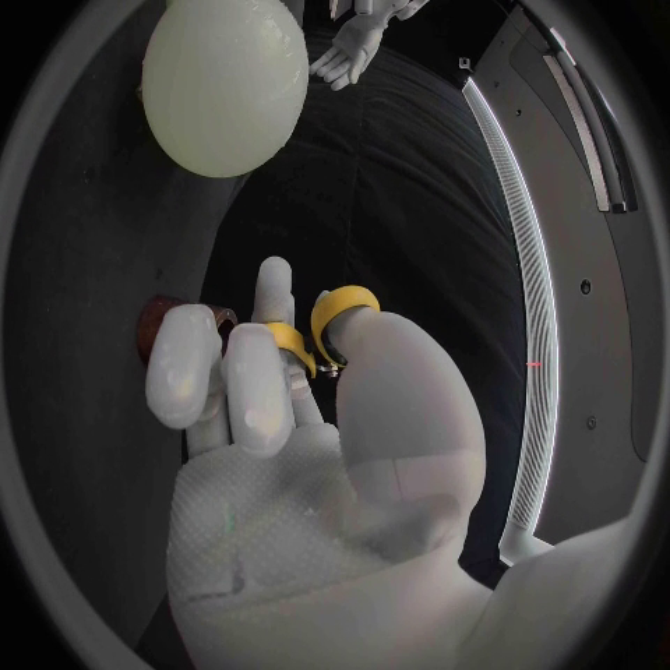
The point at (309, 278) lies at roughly 62.7 cm from the camera.
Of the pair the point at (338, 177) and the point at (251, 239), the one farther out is the point at (338, 177).
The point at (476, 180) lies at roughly 95.2 cm from the camera.
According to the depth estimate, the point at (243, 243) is 59.2 cm from the camera.
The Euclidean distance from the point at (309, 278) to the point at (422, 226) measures 58.6 cm.
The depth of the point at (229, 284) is 56.9 cm.
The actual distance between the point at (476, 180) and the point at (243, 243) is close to 156.2 cm.
